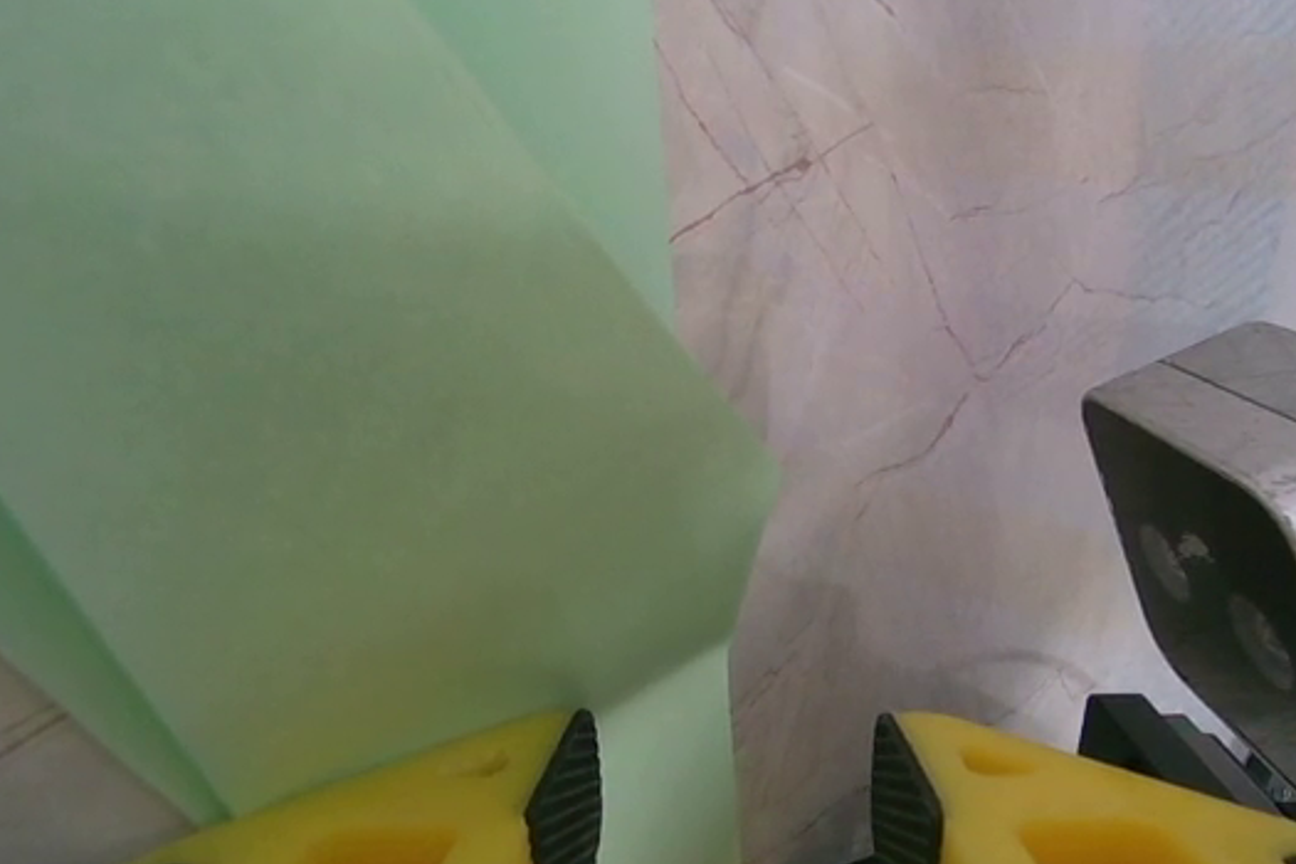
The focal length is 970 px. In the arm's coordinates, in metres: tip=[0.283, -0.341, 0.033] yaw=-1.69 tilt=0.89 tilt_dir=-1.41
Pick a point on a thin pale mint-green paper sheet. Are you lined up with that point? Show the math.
Thin pale mint-green paper sheet: at (373, 477)
Going straight down, the gripper lands at: (632, 712)
Offset right in the picture ≈ -0.026 m
Offset up in the picture ≈ 0.032 m
Picture right, in the arm's axes = (cos(yaw), sin(yaw)) = (cos(-1.69), sin(-1.69)) = (-0.119, -0.993)
Picture up, in the arm's axes = (-sin(yaw), cos(yaw)) = (0.993, -0.119)
Move = offset right × picture right + offset up × picture up = -0.026 × (-0.119, -0.993) + 0.032 × (0.993, -0.119) = (0.035, 0.022) m
Target = tip + move = (0.283, -0.341) + (0.035, 0.022) = (0.318, -0.319) m
Distance to move = √(0.035² + 0.022²) = 0.041 m
Lined up (within 0.02 m)? 0.041 ≥ 0.02, so no
